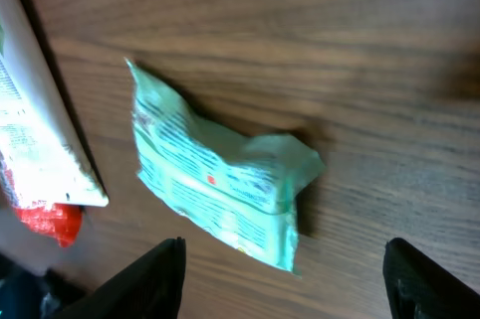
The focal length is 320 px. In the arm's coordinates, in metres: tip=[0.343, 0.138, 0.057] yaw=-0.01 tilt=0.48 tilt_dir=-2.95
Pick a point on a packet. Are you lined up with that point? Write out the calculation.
Packet: pixel (229, 178)
Where the gripper would land: (350, 150)
Offset right in the image ≈ -0.045 m
Offset up in the image ≈ -0.009 m
Image right, in the arm's axes = (cos(yaw), sin(yaw)) = (cos(-0.01), sin(-0.01)) = (1.000, -0.010)
Image up, in the arm's axes = (-sin(yaw), cos(yaw)) = (0.010, 1.000)
Move = offset right × image right + offset up × image up = -0.045 × (1.000, -0.010) + (-0.009) × (0.010, 1.000) = (-0.045, -0.009) m
Goal = tip + move = (0.343, 0.138) + (-0.045, -0.009) = (0.298, 0.129) m
Length of the move = √((-0.045)² + (-0.009)²) = 0.046 m
Lined up (within 0.02 m)? 0.046 ≥ 0.02, so no
